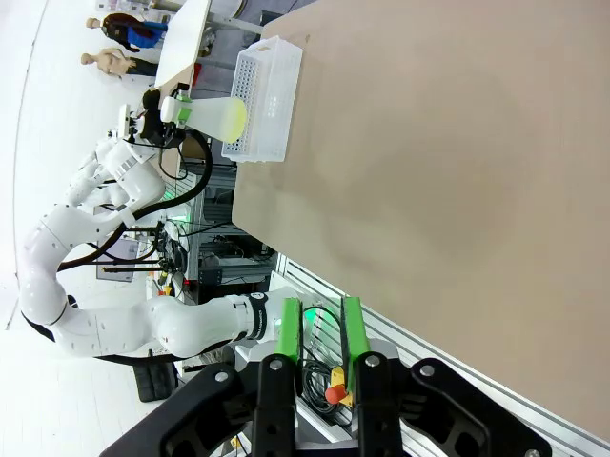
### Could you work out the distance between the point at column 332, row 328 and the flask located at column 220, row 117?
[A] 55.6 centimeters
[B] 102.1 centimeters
A

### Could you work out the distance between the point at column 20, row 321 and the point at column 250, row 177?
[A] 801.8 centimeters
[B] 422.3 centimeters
B

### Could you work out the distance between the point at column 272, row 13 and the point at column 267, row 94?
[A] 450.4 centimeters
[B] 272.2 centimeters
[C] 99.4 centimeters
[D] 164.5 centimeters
D

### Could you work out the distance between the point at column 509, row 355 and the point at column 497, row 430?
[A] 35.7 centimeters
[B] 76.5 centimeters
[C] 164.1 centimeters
A

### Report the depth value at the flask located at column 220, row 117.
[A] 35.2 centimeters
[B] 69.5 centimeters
B

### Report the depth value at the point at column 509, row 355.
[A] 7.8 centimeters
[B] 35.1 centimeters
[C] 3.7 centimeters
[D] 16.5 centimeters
B

